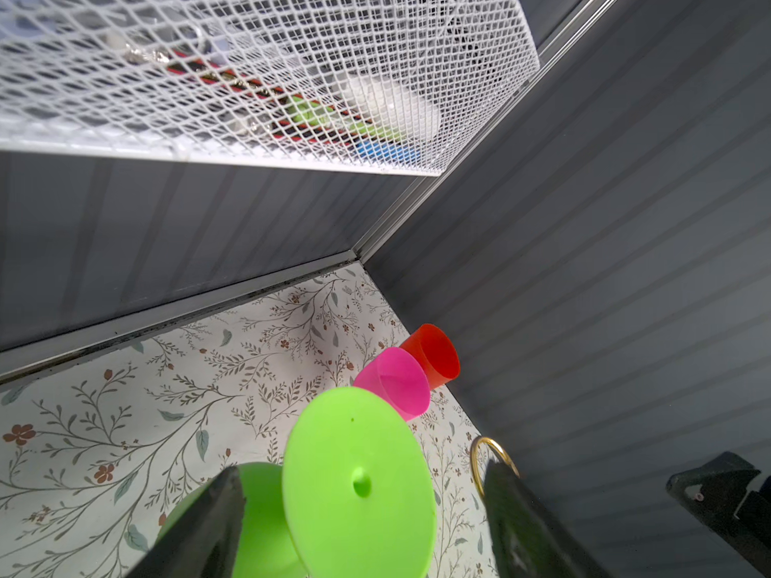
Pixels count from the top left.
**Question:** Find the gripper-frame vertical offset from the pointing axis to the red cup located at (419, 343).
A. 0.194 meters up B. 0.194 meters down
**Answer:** B

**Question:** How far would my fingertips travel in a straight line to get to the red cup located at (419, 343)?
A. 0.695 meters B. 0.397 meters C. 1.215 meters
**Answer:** B

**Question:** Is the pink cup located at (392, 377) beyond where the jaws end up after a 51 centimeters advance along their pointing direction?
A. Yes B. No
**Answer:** B

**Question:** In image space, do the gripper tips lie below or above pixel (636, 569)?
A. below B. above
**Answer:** B

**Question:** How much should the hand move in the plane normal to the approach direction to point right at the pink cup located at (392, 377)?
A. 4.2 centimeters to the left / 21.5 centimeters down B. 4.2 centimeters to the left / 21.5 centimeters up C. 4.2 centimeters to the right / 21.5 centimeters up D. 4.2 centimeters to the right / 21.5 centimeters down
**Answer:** D

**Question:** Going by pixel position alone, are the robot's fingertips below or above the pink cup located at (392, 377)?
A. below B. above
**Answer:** A

